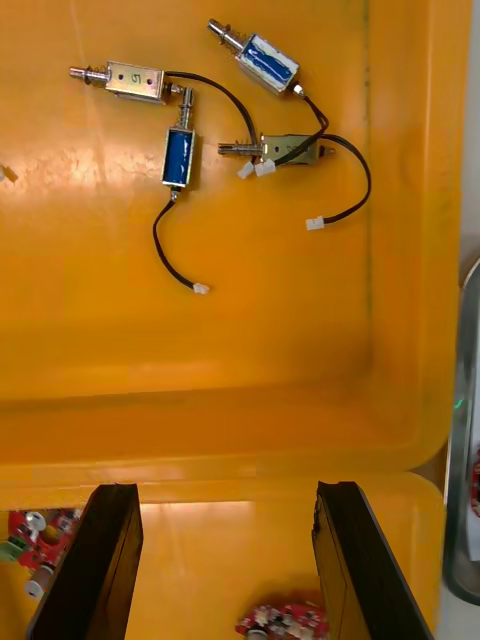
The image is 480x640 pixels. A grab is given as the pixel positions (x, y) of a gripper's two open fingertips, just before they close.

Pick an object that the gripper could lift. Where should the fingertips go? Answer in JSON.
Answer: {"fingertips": [[224, 76], [328, 157]]}

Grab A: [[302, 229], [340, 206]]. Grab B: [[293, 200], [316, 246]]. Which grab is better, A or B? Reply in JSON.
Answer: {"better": "B", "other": "finger_hits_object"}

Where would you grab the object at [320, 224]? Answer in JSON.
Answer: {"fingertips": [[300, 182], [340, 249]]}

